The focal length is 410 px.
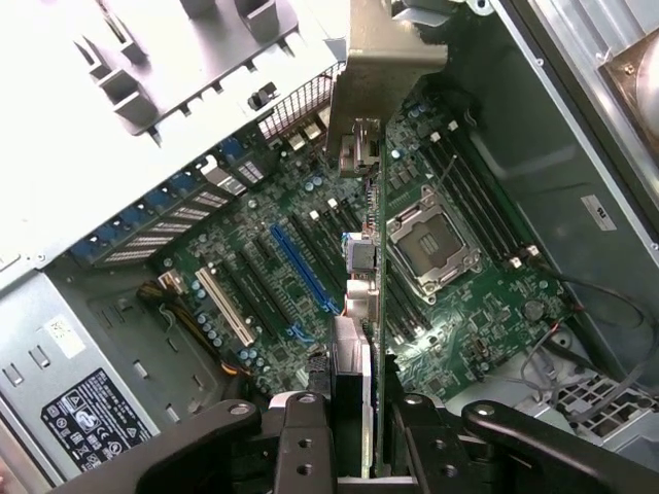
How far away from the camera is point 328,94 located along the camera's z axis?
0.346 meters

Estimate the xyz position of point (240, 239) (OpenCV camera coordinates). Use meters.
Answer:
(-0.085, -0.012, 0.393)

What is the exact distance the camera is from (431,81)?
389mm

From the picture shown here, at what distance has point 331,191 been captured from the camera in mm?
392

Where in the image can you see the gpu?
(379, 257)

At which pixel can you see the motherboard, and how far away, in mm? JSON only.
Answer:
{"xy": [257, 267], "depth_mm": 394}

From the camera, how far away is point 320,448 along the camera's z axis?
86mm

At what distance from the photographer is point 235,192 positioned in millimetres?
372

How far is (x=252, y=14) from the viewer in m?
0.363

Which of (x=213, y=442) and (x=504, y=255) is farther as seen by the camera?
(x=504, y=255)

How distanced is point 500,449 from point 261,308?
1.036 ft

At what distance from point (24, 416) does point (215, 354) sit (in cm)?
16.3

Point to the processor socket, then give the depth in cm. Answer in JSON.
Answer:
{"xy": [432, 242], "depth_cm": 39.5}

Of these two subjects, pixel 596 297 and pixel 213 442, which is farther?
pixel 596 297

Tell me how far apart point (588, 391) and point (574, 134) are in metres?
0.270

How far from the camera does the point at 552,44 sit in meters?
0.246

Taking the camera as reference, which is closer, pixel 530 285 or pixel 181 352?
pixel 181 352

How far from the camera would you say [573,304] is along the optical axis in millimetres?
398

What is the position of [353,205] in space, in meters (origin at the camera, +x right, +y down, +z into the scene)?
(0.025, -0.045, 0.393)

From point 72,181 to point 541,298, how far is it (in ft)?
1.587
